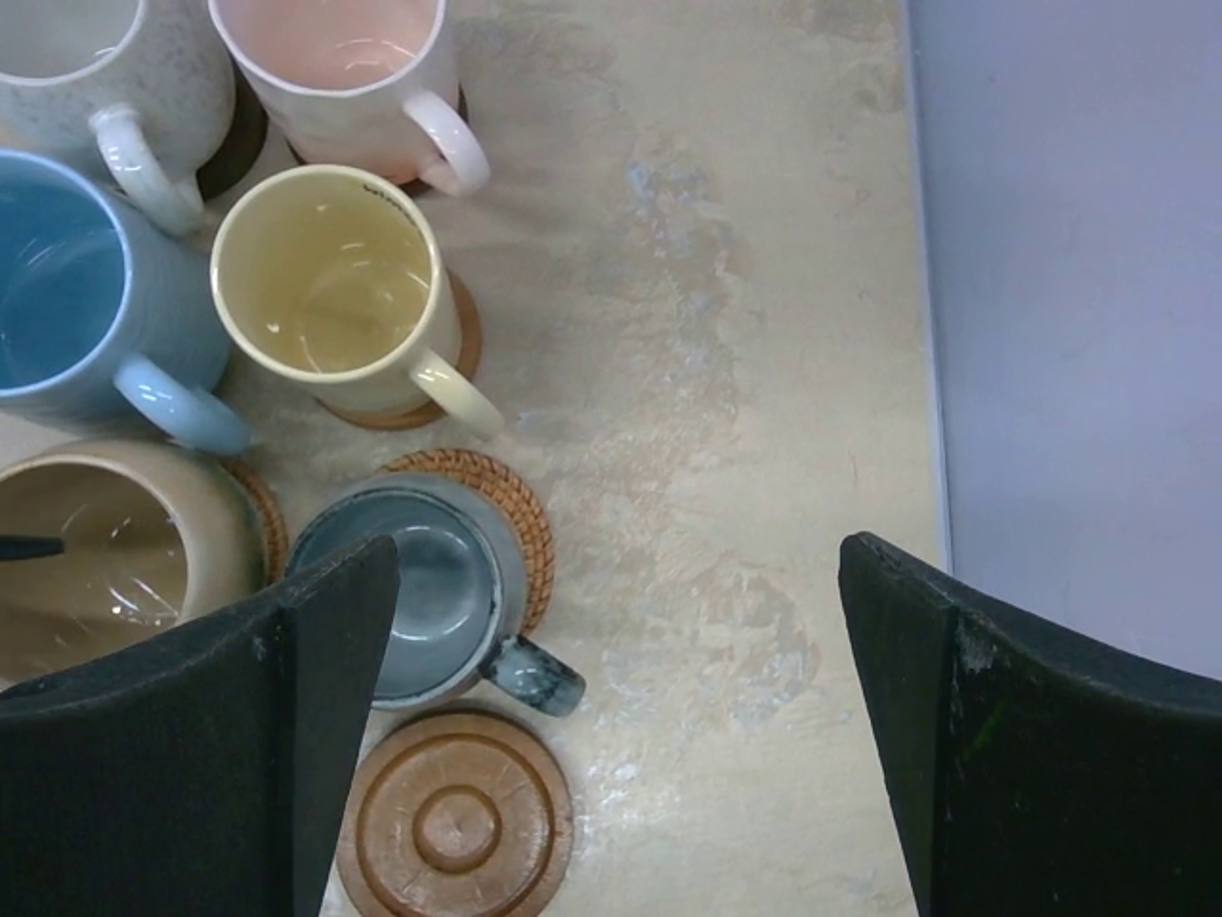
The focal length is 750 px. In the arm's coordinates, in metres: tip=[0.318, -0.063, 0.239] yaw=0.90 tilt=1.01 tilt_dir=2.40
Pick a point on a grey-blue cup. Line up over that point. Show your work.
Grey-blue cup: pixel (461, 612)
Going straight down, the gripper lands at: (571, 551)
Error right in the image ≈ -0.052 m
Error up in the image ≈ -0.027 m
Image right, in the arm's axes = (cos(yaw), sin(yaw)) = (cos(0.90), sin(0.90)) = (0.622, 0.783)
Image up, in the arm's axes = (-sin(yaw), cos(yaw)) = (-0.783, 0.622)
Move = error right × image right + error up × image up = -0.052 × (0.622, 0.783) + (-0.027) × (-0.783, 0.622) = (-0.011, -0.058) m
Goal = tip + move = (0.318, -0.063) + (-0.011, -0.058) = (0.307, -0.121) m
Distance to move = √((-0.011)² + (-0.058)²) = 0.059 m
Lined up to begin with (within 0.02 m)? 0.059 ≥ 0.02, so no
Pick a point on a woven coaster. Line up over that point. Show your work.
Woven coaster: pixel (482, 467)
Going straight down, the gripper lands at: (571, 551)
Error right in the image ≈ -0.044 m
Error up in the image ≈ 0.041 m
Image right, in the arm's axes = (cos(yaw), sin(yaw)) = (cos(0.90), sin(0.90)) = (0.622, 0.783)
Image up, in the arm's axes = (-sin(yaw), cos(yaw)) = (-0.783, 0.622)
Move = error right × image right + error up × image up = -0.044 × (0.622, 0.783) + 0.041 × (-0.783, 0.622) = (-0.059, -0.009) m
Goal = tip + move = (0.318, -0.063) + (-0.059, -0.009) = (0.259, -0.072) m
Distance to move = √((-0.059)² + (-0.009)²) = 0.060 m
Lined up to begin with (within 0.02 m)? 0.060 ≥ 0.02, so no
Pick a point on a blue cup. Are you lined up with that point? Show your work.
Blue cup: pixel (79, 316)
Going straight down, the gripper lands at: (571, 551)
Error right in the image ≈ -0.230 m
Error up in the image ≈ 0.108 m
Image right, in the arm's axes = (cos(yaw), sin(yaw)) = (cos(0.90), sin(0.90)) = (0.622, 0.783)
Image up, in the arm's axes = (-sin(yaw), cos(yaw)) = (-0.783, 0.622)
Move = error right × image right + error up × image up = -0.230 × (0.622, 0.783) + 0.108 × (-0.783, 0.622) = (-0.228, -0.113) m
Goal = tip + move = (0.318, -0.063) + (-0.228, -0.113) = (0.090, -0.176) m
Distance to move = √((-0.228)² + (-0.113)²) = 0.254 m
Lined up (within 0.02 m)? 0.254 ≥ 0.02, so no
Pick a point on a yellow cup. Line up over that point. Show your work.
Yellow cup: pixel (333, 291)
Going straight down, the gripper lands at: (571, 551)
Error right in the image ≈ -0.115 m
Error up in the image ≈ 0.122 m
Image right, in the arm's axes = (cos(yaw), sin(yaw)) = (cos(0.90), sin(0.90)) = (0.622, 0.783)
Image up, in the arm's axes = (-sin(yaw), cos(yaw)) = (-0.783, 0.622)
Move = error right × image right + error up × image up = -0.115 × (0.622, 0.783) + 0.122 × (-0.783, 0.622) = (-0.167, -0.014) m
Goal = tip + move = (0.318, -0.063) + (-0.167, -0.014) = (0.151, -0.077) m
Distance to move = √((-0.167)² + (-0.014)²) = 0.168 m
Lined up to begin with (within 0.02 m)? 0.168 ≥ 0.02, so no
